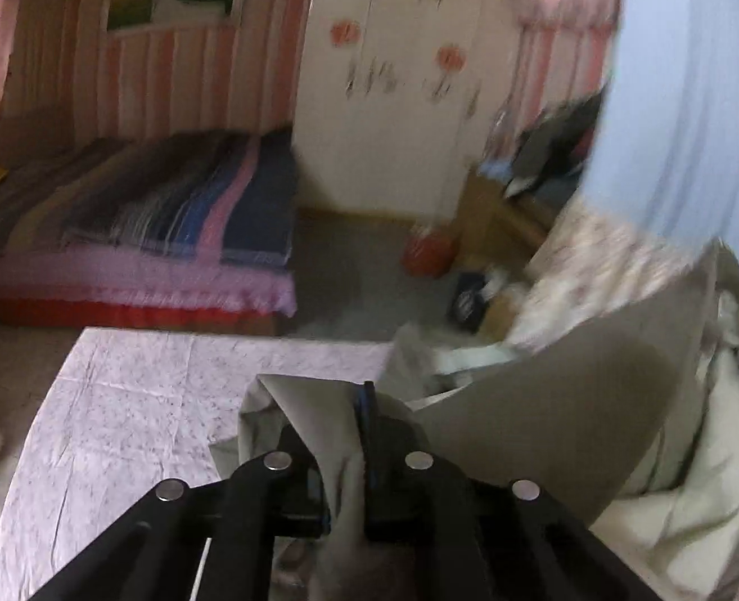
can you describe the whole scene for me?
a black gripper is holding up some grayish-tan fabric over a surface covered with a pale speckled cloth. behind it is a bedroom with a striped blanket on a bed, a white wardrobe with round red decorations, and pink striped curtains or wall coverings. on the right there's a light blue hanging cloth and some piled-up items.
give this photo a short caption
gripper holding tan fabric in a bedroom
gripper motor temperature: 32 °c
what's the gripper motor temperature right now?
32 °c
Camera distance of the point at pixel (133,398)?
30.4 cm
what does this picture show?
a robot gripper holding a piece of grayish-tan cloth in a bedroom with a bed and a white wardrobe in the background.
